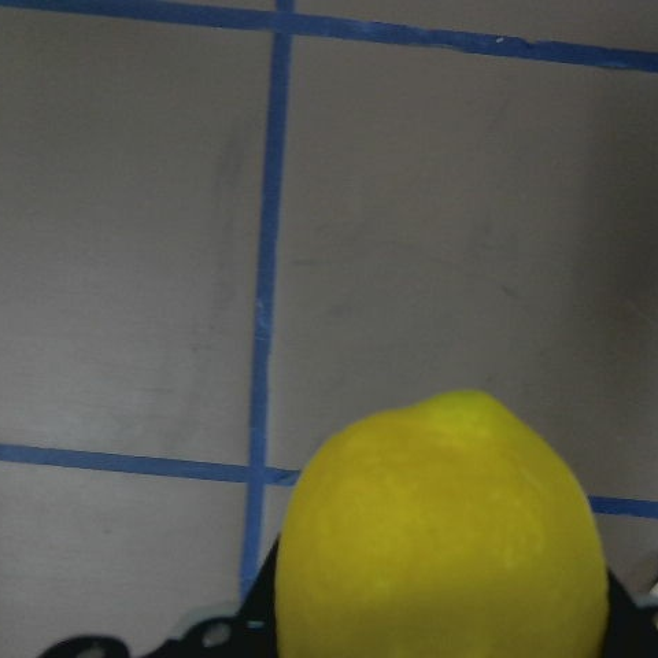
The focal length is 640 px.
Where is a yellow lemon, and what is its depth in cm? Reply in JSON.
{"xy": [440, 535], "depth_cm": 12.1}
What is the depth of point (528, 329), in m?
0.344
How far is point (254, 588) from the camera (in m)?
0.123
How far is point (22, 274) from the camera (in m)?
0.339
